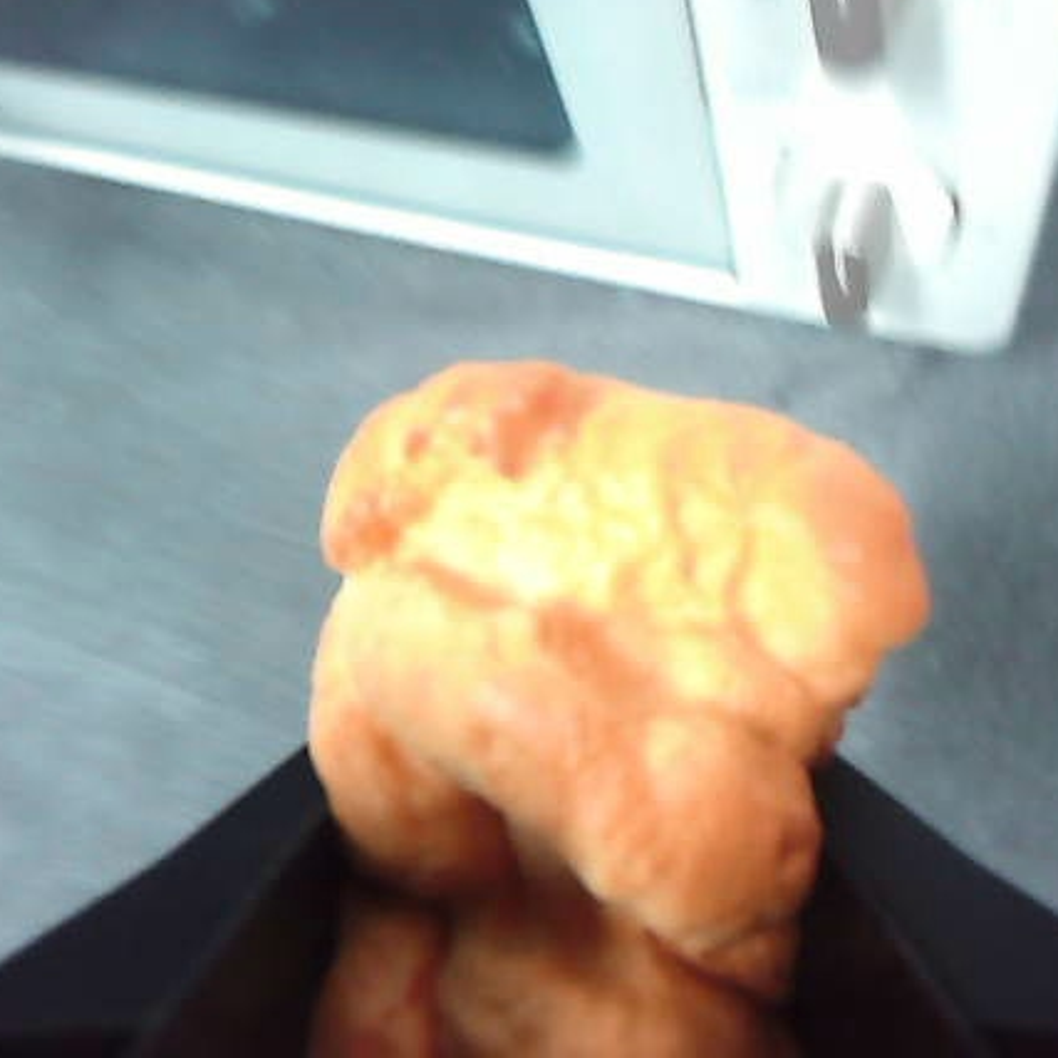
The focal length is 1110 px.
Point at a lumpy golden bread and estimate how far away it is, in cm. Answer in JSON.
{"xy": [623, 600], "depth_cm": 9.3}
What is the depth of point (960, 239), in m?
0.23
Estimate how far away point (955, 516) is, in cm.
28.3
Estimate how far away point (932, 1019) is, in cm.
7.1
